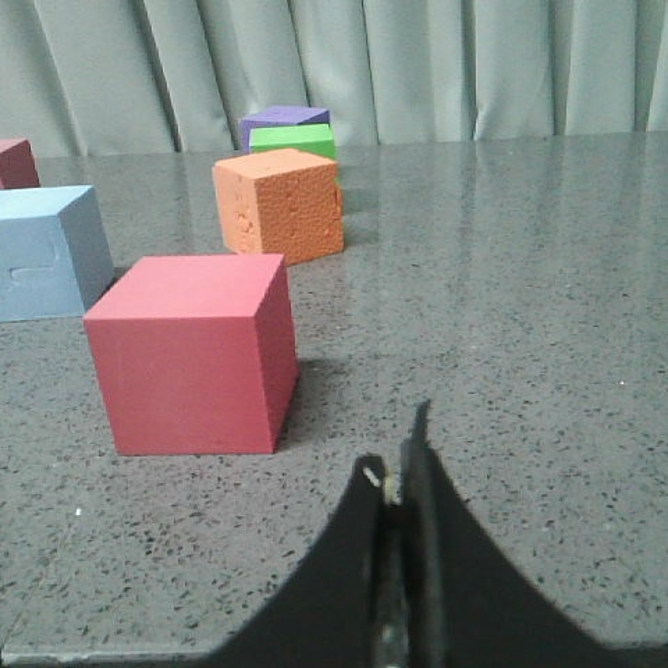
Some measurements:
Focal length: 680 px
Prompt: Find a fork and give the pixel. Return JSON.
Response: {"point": null}

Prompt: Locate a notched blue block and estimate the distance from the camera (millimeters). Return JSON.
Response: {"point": [28, 252], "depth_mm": 372}

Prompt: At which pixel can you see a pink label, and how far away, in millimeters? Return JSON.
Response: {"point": null, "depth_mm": null}

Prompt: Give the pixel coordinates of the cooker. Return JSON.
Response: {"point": null}

